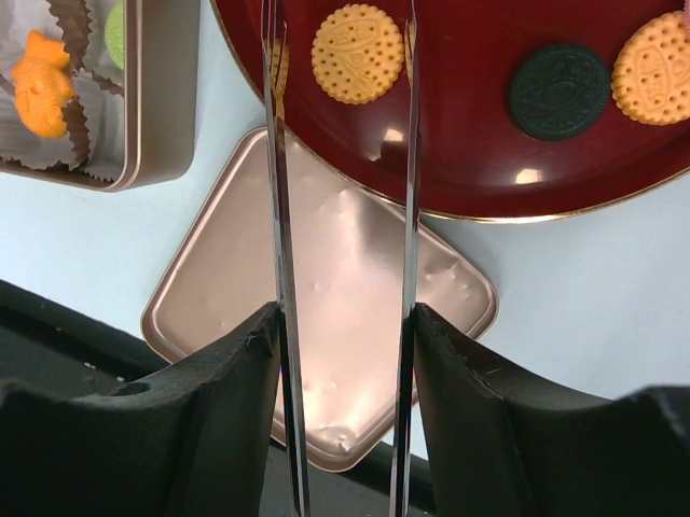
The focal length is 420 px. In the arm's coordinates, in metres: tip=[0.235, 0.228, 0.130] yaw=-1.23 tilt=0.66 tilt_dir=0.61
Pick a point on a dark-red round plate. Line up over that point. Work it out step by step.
Dark-red round plate: at (485, 171)
Going straight down, the gripper lands at: (386, 243)
Offset right in the image ≈ 0.054 m
Offset up in the image ≈ 0.042 m
Image right, in the arm's axes = (cos(yaw), sin(yaw)) = (cos(-1.23), sin(-1.23)) = (0.334, -0.942)
Image up, in the arm's axes = (-sin(yaw), cos(yaw)) = (0.942, 0.334)
Move = offset right * image right + offset up * image up = 0.054 * (0.334, -0.942) + 0.042 * (0.942, 0.334) = (0.058, -0.037) m
New position = tip + move = (0.235, 0.228) + (0.058, -0.037) = (0.293, 0.191) m
Distance to move = sqrt(0.058^2 + (-0.037)^2) = 0.069 m
Lined up before moving (within 0.02 m)? 0.069 >= 0.02, so no
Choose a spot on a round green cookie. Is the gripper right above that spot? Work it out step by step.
Round green cookie: at (113, 22)
Going straight down, the gripper lands at: (386, 243)
Offset right in the image ≈ -0.154 m
Offset up in the image ≈ 0.127 m
Image right, in the arm's axes = (cos(yaw), sin(yaw)) = (cos(-1.23), sin(-1.23)) = (0.334, -0.942)
Image up, in the arm's axes = (-sin(yaw), cos(yaw)) = (0.942, 0.334)
Move = offset right * image right + offset up * image up = -0.154 * (0.334, -0.942) + 0.127 * (0.942, 0.334) = (0.068, 0.187) m
New position = tip + move = (0.235, 0.228) + (0.068, 0.187) = (0.303, 0.415) m
Distance to move = sqrt(0.068^2 + 0.187^2) = 0.199 m
Lined up (within 0.02 m)? 0.199 >= 0.02, so no
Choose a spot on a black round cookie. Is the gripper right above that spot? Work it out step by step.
Black round cookie: at (562, 85)
Going straight down, the gripper lands at: (386, 243)
Offset right in the image ≈ 0.087 m
Offset up in the image ≈ 0.084 m
Image right, in the arm's axes = (cos(yaw), sin(yaw)) = (cos(-1.23), sin(-1.23)) = (0.334, -0.942)
Image up, in the arm's axes = (-sin(yaw), cos(yaw)) = (0.942, 0.334)
Move = offset right * image right + offset up * image up = 0.087 * (0.334, -0.942) + 0.084 * (0.942, 0.334) = (0.108, -0.054) m
New position = tip + move = (0.235, 0.228) + (0.108, -0.054) = (0.343, 0.174) m
Distance to move = sqrt(0.108^2 + (-0.054)^2) = 0.121 m
Lined up (within 0.02 m)? 0.121 >= 0.02, so no
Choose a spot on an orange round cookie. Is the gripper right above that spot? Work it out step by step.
Orange round cookie: at (358, 51)
Going straight down, the gripper lands at: (386, 243)
Offset right in the image ≈ -0.013 m
Offset up in the image ≈ 0.104 m
Image right, in the arm's axes = (cos(yaw), sin(yaw)) = (cos(-1.23), sin(-1.23)) = (0.334, -0.942)
Image up, in the arm's axes = (-sin(yaw), cos(yaw)) = (0.942, 0.334)
Move = offset right * image right + offset up * image up = -0.013 * (0.334, -0.942) + 0.104 * (0.942, 0.334) = (0.094, 0.047) m
New position = tip + move = (0.235, 0.228) + (0.094, 0.047) = (0.329, 0.275) m
Distance to move = sqrt(0.094^2 + 0.047^2) = 0.105 m
Lined up (within 0.02 m)? 0.105 >= 0.02, so no
